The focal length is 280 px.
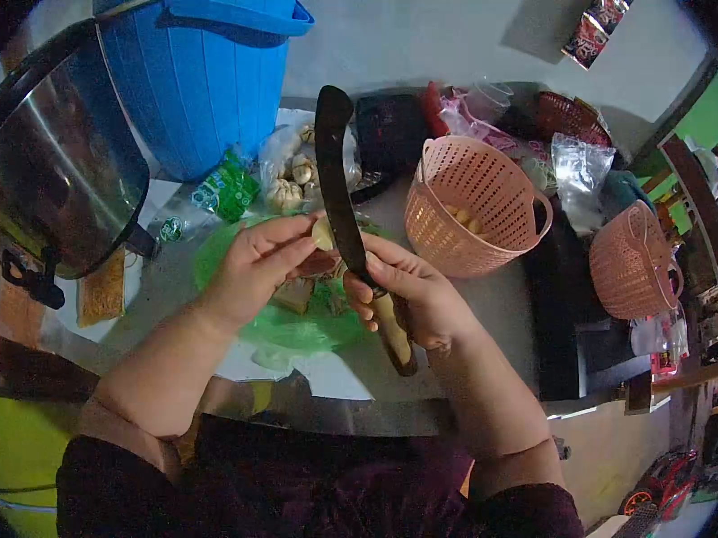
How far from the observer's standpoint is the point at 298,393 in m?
0.287

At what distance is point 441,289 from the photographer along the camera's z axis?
231 mm

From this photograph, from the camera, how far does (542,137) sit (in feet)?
1.229

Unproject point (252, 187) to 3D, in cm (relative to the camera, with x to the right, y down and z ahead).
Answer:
(-14.9, -11.6, 35.6)

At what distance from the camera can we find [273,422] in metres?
0.265

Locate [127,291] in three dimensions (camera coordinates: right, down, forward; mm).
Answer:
(-329, 27, 290)

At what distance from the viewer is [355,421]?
0.274 metres

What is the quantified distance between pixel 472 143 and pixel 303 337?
338mm

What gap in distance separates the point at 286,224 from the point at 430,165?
0.818 ft

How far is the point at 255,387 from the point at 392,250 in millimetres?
220

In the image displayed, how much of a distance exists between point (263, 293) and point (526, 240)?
0.329 metres

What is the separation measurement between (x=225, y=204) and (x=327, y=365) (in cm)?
25.5

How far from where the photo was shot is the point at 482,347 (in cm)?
24.0

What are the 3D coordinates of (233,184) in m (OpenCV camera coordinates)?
(-0.174, -0.120, 0.344)

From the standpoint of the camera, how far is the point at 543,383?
1.066 ft

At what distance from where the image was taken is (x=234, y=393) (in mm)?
279

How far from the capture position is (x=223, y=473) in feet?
0.737

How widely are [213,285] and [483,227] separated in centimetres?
39.8
